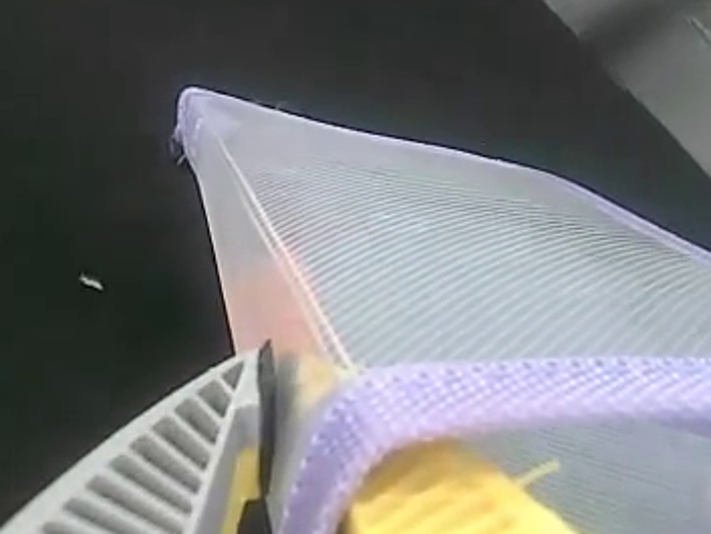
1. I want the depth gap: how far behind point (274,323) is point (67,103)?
Depth-wise, point (67,103) exceeds point (274,323) by 18.5 centimetres.
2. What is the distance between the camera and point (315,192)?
From the lens, point (315,192) is about 21.3 centimetres away.
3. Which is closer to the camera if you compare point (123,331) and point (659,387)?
Measured from the camera, the closer of point (123,331) and point (659,387) is point (659,387).
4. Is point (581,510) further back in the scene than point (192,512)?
yes
